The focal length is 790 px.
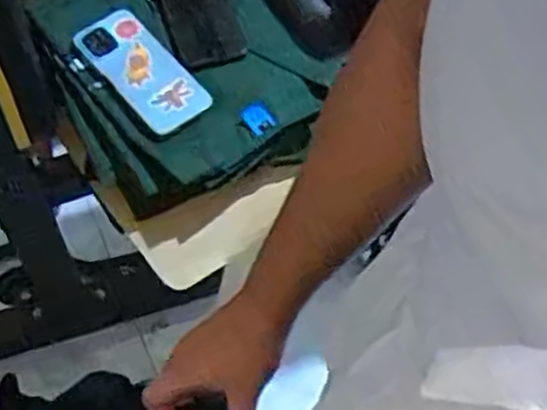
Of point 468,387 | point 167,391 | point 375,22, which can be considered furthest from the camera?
point 167,391

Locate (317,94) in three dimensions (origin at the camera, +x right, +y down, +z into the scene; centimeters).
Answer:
(4.9, -12.4, 88.9)

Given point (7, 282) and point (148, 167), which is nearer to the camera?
point (148, 167)

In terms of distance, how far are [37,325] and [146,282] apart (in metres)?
0.209

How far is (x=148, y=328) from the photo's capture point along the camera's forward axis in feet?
4.684

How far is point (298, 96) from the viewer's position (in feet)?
2.883

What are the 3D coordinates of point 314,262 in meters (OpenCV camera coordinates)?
(0.029, 0.041, 0.562)

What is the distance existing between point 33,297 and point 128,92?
580 millimetres

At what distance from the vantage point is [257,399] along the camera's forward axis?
580mm

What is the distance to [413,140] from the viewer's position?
482mm

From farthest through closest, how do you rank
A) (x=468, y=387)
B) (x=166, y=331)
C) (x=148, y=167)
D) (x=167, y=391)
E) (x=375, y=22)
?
(x=166, y=331)
(x=148, y=167)
(x=167, y=391)
(x=375, y=22)
(x=468, y=387)

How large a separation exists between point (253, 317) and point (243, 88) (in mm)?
373

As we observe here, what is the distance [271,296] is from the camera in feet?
1.880

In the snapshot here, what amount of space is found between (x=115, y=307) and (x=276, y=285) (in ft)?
2.886

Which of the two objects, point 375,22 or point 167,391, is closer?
point 375,22

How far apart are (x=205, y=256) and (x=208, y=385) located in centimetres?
31.7

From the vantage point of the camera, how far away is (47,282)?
1.310 m

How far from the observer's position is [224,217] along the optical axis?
0.897 metres

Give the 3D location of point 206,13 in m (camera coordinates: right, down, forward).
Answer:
(-0.083, -0.238, 0.982)

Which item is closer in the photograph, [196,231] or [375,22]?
[375,22]

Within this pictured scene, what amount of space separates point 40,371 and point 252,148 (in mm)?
683

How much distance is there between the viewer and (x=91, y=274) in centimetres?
143.8

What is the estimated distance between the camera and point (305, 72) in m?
0.880
